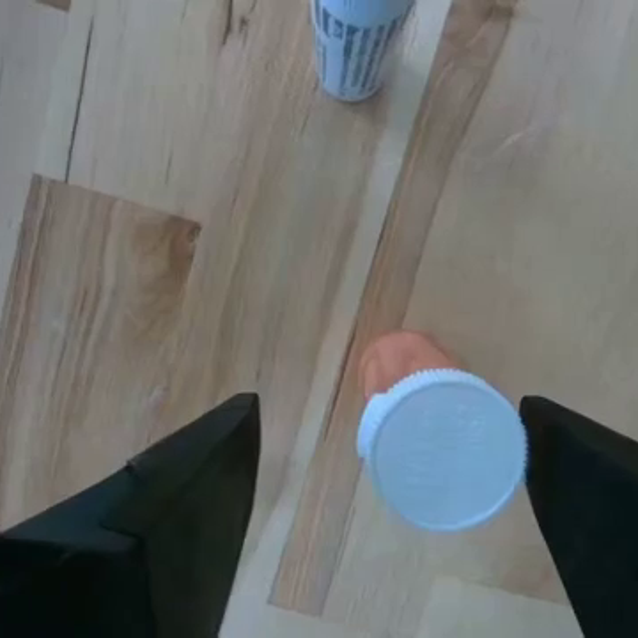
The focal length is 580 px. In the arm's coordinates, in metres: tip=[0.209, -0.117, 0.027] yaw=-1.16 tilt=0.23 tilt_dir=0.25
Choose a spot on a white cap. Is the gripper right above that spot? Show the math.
White cap: pixel (440, 443)
Where the gripper would land: (401, 424)
Gap right in the image ≈ 0.003 m
Gap up in the image ≈ 0.003 m
Image right, in the arm's axes = (cos(yaw), sin(yaw)) = (cos(-1.16), sin(-1.16)) = (0.399, -0.917)
Image up, in the arm's axes = (-sin(yaw), cos(yaw)) = (0.917, 0.399)
Move = gap right × image right + gap up × image up = 0.003 × (0.399, -0.917) + 0.003 × (0.917, 0.399) = (0.004, -0.002) m
New position = tip + move = (0.209, -0.117) + (0.004, -0.002) = (0.213, -0.119) m
Length of the move = √(0.004² + (-0.002)²) = 0.004 m
Lined up (within 0.02 m)? 0.004 < 0.02, so yes
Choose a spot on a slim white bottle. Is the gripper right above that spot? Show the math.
Slim white bottle: pixel (357, 45)
Where the gripper would land: (401, 424)
Gap right in the image ≈ -0.008 m
Gap up in the image ≈ 0.069 m
Image right, in the arm's axes = (cos(yaw), sin(yaw)) = (cos(-1.16), sin(-1.16)) = (0.399, -0.917)
Image up, in the arm's axes = (-sin(yaw), cos(yaw)) = (0.917, 0.399)
Move = gap right × image right + gap up × image up = -0.008 × (0.399, -0.917) + 0.069 × (0.917, 0.399) = (0.060, 0.035) m
New position = tip + move = (0.209, -0.117) + (0.060, 0.035) = (0.269, -0.082) m
Length of the move = √(0.060² + 0.035²) = 0.069 m
Lined up (within 0.02 m)? 0.069 ≥ 0.02, so no
